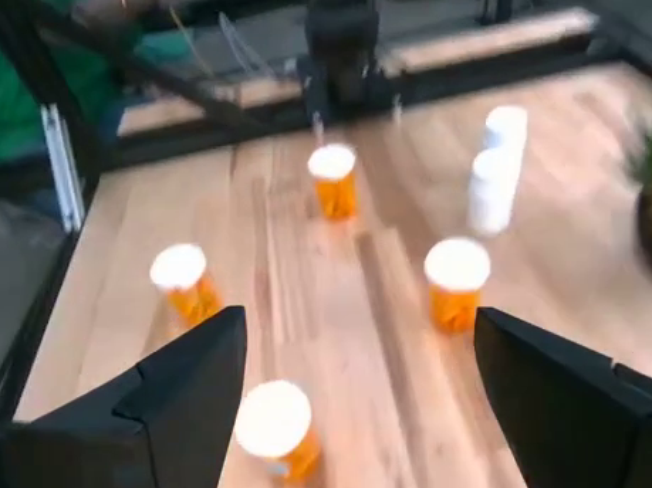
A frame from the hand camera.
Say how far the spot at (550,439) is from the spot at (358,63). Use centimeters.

56.2cm

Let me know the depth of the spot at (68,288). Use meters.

0.485m

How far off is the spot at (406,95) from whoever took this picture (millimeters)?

619mm

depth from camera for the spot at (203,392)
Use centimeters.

7.7cm

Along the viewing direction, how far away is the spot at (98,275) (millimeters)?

491mm

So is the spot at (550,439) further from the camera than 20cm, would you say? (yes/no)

No

